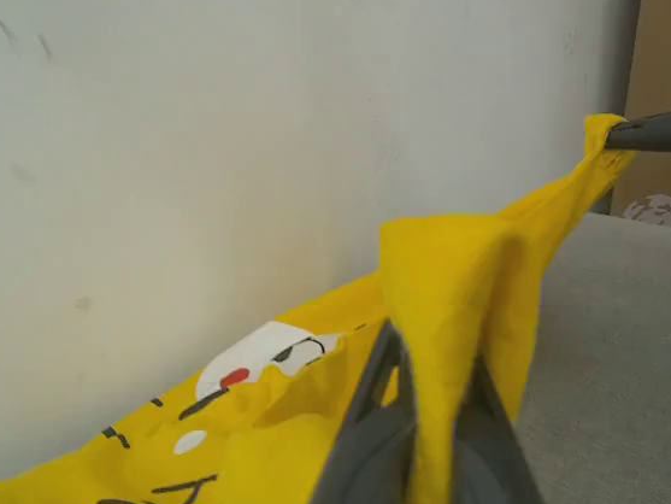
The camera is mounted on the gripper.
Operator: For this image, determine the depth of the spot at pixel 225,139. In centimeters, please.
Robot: 46.3
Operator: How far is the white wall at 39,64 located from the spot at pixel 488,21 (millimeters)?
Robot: 488
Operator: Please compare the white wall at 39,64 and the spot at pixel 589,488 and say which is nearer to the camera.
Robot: spot at pixel 589,488
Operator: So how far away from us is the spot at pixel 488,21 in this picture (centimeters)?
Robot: 67.2
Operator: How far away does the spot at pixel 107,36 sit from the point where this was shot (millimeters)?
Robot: 383
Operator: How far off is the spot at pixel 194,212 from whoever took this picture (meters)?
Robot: 0.459
